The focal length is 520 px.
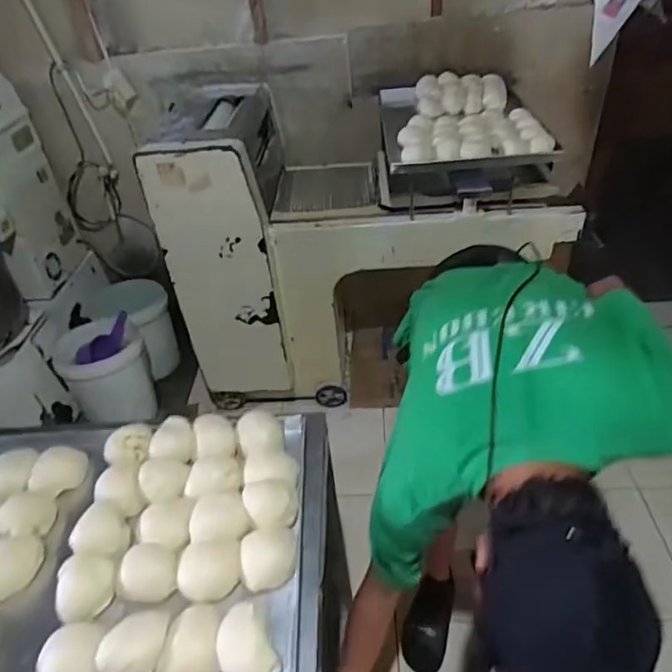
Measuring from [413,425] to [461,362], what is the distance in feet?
0.37

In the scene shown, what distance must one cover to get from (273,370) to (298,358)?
0.356 ft

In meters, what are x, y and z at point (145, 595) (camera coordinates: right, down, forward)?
(-0.255, 0.348, 0.703)

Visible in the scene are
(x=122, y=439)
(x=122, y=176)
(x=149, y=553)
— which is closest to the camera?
(x=149, y=553)

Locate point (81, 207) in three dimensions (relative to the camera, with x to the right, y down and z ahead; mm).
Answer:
(-1138, -576, 2350)

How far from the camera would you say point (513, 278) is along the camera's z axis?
0.81m

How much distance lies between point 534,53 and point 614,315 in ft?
5.70

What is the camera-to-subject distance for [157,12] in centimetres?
198.6

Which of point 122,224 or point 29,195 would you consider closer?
point 29,195

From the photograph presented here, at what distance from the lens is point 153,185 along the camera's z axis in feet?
4.99

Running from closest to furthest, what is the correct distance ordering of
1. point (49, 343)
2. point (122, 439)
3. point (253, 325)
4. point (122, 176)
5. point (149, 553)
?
point (149, 553) → point (122, 439) → point (253, 325) → point (49, 343) → point (122, 176)

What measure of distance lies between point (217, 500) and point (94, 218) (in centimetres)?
202.5

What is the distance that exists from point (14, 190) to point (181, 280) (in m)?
0.85

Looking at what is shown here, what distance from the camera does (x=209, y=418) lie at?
88.8 cm

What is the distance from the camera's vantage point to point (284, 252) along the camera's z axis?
1.75 metres

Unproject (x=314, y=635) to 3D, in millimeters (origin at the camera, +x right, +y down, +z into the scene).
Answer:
(-26, 373, 653)

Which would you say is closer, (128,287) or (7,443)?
(7,443)

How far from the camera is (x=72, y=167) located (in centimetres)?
225.5

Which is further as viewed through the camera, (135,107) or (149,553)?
(135,107)

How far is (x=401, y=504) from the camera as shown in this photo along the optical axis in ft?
2.35

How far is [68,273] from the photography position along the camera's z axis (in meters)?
2.33

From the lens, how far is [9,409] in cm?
190.4

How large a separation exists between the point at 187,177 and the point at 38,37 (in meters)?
1.09
